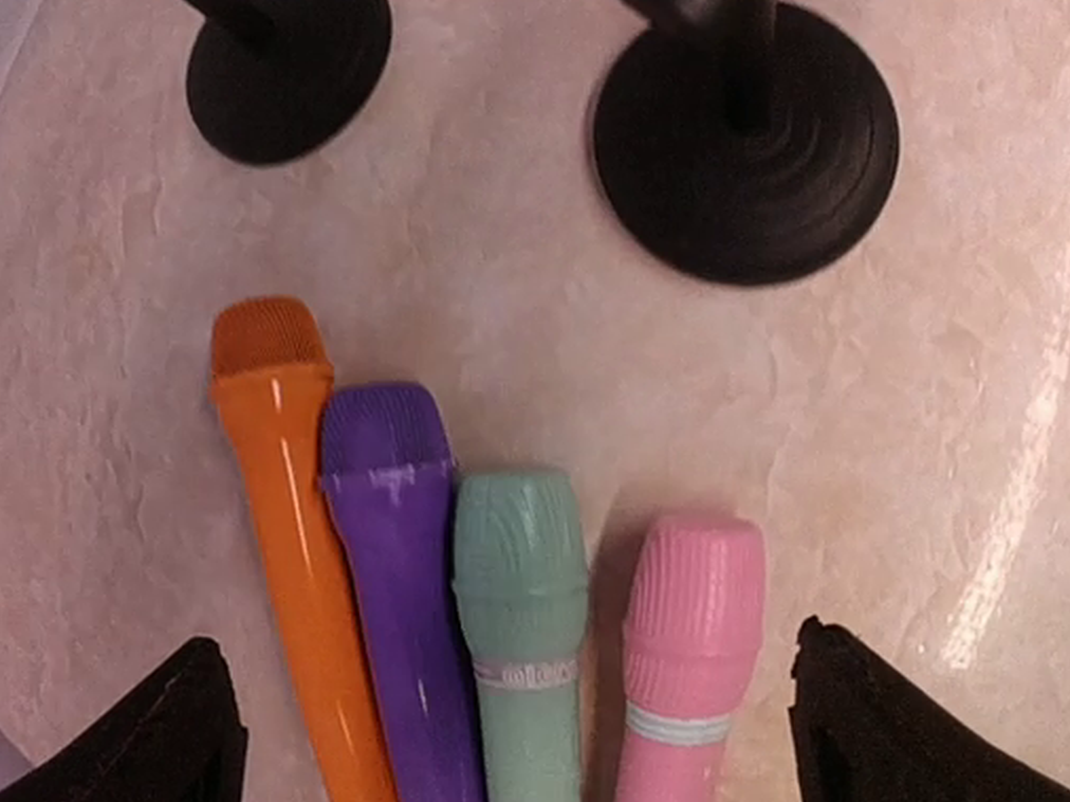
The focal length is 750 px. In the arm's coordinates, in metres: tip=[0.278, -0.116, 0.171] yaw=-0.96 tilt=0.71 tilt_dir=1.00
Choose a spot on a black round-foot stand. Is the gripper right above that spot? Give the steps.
Black round-foot stand: pixel (265, 106)
Spot straight below the gripper: (648, 550)
Error right in the picture ≈ -0.160 m
Error up in the picture ≈ 0.184 m
Picture right, in the arm's axes = (cos(yaw), sin(yaw)) = (cos(-0.96), sin(-0.96)) = (0.574, -0.819)
Picture up, in the arm's axes = (-sin(yaw), cos(yaw)) = (0.819, 0.574)
Move = error right × picture right + error up × picture up = -0.160 × (0.574, -0.819) + 0.184 × (0.819, 0.574) = (0.059, 0.237) m
New position = tip + move = (0.278, -0.116) + (0.059, 0.237) = (0.337, 0.121) m
Length of the move = √(0.059² + 0.237²) = 0.244 m
Lined up (within 0.02 m)? 0.244 ≥ 0.02, so no
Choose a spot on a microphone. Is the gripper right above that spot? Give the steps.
Microphone: pixel (519, 538)
Spot straight below the gripper: (648, 550)
Error right in the picture ≈ -0.040 m
Error up in the picture ≈ 0.005 m
Picture right, in the arm's axes = (cos(yaw), sin(yaw)) = (cos(-0.96), sin(-0.96)) = (0.574, -0.819)
Picture up, in the arm's axes = (-sin(yaw), cos(yaw)) = (0.819, 0.574)
Move = error right × picture right + error up × picture up = -0.040 × (0.574, -0.819) + 0.005 × (0.819, 0.574) = (-0.019, 0.036) m
New position = tip + move = (0.278, -0.116) + (-0.019, 0.036) = (0.259, -0.080) m
Length of the move = √((-0.019)² + 0.036²) = 0.041 m
Lined up (within 0.02 m)? 0.041 ≥ 0.02, so no
